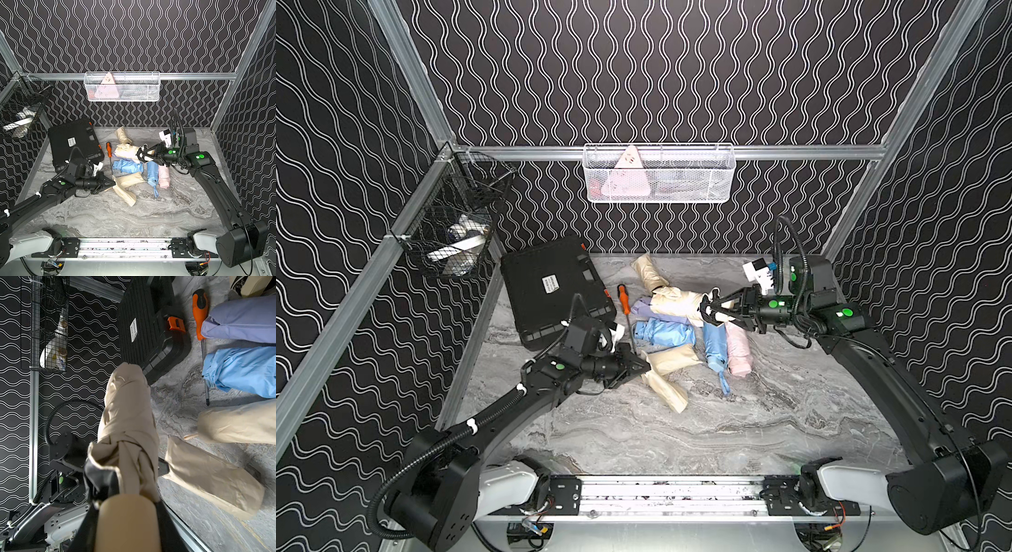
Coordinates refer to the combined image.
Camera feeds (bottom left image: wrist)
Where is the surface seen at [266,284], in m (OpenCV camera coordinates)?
(0.209, -0.197, 0.272)

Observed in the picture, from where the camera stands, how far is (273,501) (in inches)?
11.10

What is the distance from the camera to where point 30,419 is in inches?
24.16

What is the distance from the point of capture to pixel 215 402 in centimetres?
37.0

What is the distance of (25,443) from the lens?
0.634m

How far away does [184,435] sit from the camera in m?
0.446

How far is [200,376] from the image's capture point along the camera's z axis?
15.96 inches

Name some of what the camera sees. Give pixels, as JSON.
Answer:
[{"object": "cream umbrella", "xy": [127, 421]}]

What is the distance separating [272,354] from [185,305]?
0.292m

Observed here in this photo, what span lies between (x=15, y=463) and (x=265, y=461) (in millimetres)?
806

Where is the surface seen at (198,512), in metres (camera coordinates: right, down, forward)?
(0.148, 0.226, 0.407)

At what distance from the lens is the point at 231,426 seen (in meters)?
0.295

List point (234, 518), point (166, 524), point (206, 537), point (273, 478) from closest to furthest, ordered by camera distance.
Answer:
point (166, 524) → point (273, 478) → point (234, 518) → point (206, 537)

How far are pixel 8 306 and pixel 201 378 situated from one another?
0.710m

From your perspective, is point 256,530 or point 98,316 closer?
point 256,530

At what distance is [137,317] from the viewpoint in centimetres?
52.5

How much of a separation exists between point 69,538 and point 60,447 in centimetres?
28.3
